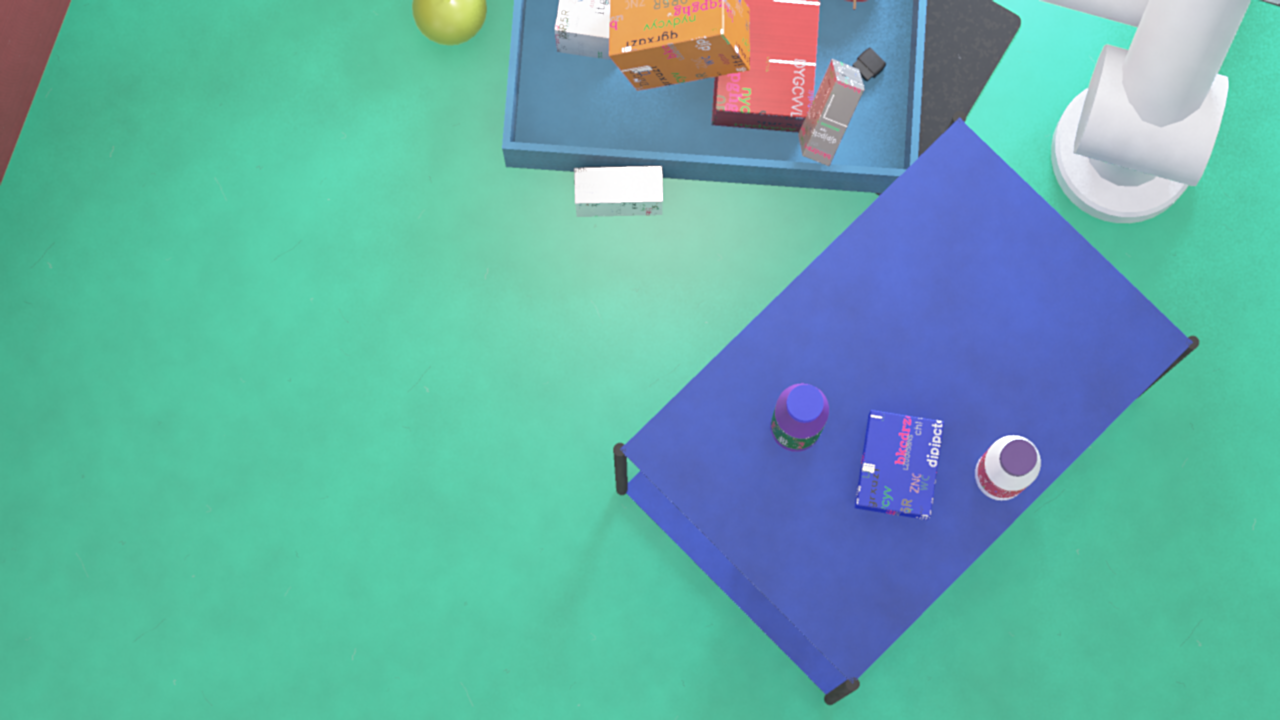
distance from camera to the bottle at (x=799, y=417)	219 centimetres
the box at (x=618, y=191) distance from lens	259 centimetres
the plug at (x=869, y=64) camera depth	265 centimetres
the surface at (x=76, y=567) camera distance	259 centimetres
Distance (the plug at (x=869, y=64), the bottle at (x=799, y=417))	58 centimetres
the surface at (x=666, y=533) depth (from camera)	259 centimetres
